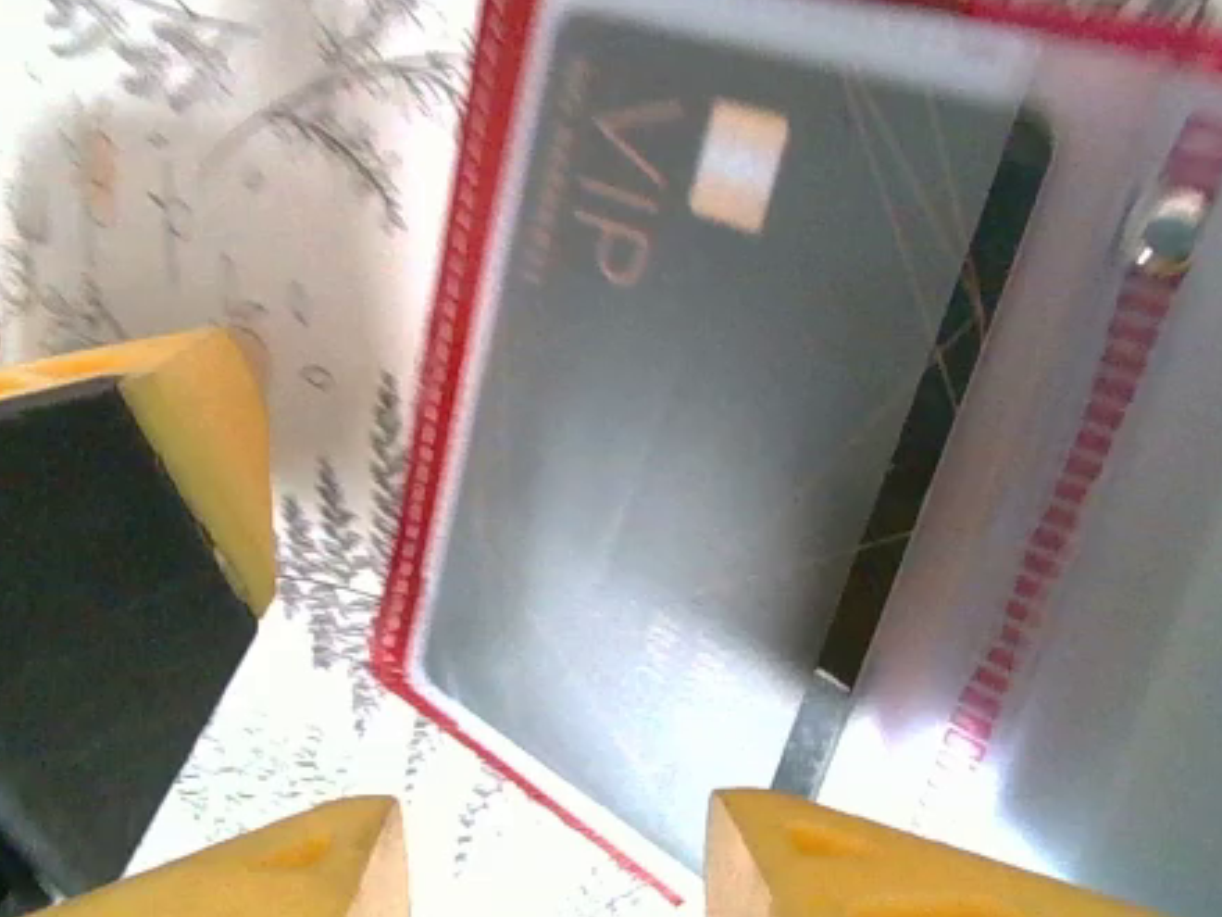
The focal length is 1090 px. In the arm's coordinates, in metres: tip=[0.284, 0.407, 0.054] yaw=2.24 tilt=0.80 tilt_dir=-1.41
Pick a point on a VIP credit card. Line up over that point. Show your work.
VIP credit card: pixel (731, 401)
Where the gripper would land: (784, 717)
Error right in the picture ≈ -0.006 m
Error up in the picture ≈ 0.036 m
Picture right, in the arm's axes = (cos(yaw), sin(yaw)) = (cos(2.24), sin(2.24)) = (-0.620, 0.784)
Picture up, in the arm's axes = (-sin(yaw), cos(yaw)) = (-0.784, -0.620)
Move = error right · picture right + error up · picture up = -0.006 · (-0.620, 0.784) + 0.036 · (-0.784, -0.620) = (-0.025, -0.027) m
Target = tip + move = (0.284, 0.407) + (-0.025, -0.027) = (0.259, 0.380) m
Distance to move = √((-0.025)² + (-0.027)²) = 0.037 m
Lined up already (within 0.02 m)? 0.037 ≥ 0.02, so no
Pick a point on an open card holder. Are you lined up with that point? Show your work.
Open card holder: pixel (448, 318)
Where the gripper would land: (784, 717)
Error right in the picture ≈ -0.050 m
Error up in the picture ≈ 0.046 m
Picture right, in the arm's axes = (cos(yaw), sin(yaw)) = (cos(2.24), sin(2.24)) = (-0.620, 0.784)
Picture up, in the arm's axes = (-sin(yaw), cos(yaw)) = (-0.784, -0.620)
Move = error right · picture right + error up · picture up = -0.050 · (-0.620, 0.784) + 0.046 · (-0.784, -0.620) = (-0.005, -0.068) m
Target = tip + move = (0.284, 0.407) + (-0.005, -0.068) = (0.279, 0.339) m
Distance to move = √((-0.005)² + (-0.068)²) = 0.068 m
Lined up (within 0.02 m)? 0.068 ≥ 0.02, so no
